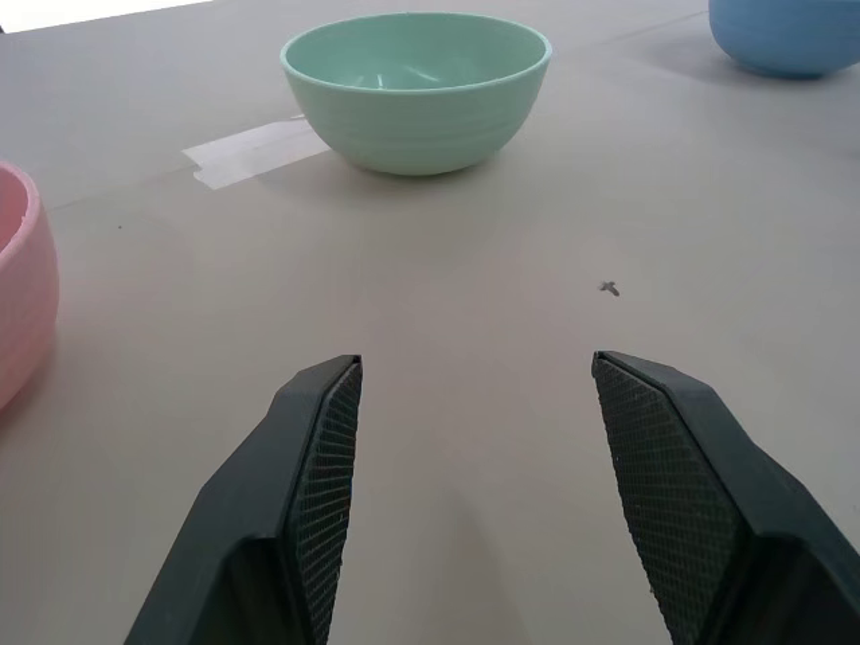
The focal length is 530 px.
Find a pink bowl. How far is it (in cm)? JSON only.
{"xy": [20, 294], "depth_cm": 14.9}
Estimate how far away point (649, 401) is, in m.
0.080
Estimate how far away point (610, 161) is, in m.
0.295
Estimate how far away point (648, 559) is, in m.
0.079
